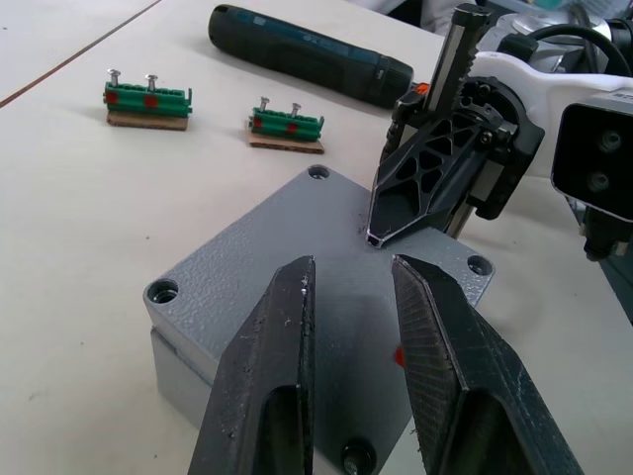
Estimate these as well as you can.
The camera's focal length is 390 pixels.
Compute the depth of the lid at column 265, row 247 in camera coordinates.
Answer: approx. 11.3 cm
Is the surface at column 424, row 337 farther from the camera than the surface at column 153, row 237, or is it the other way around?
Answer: the surface at column 153, row 237
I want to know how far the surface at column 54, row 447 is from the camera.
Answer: approx. 11.8 cm
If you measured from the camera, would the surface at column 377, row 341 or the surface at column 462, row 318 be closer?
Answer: the surface at column 462, row 318
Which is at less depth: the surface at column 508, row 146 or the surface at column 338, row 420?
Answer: the surface at column 338, row 420
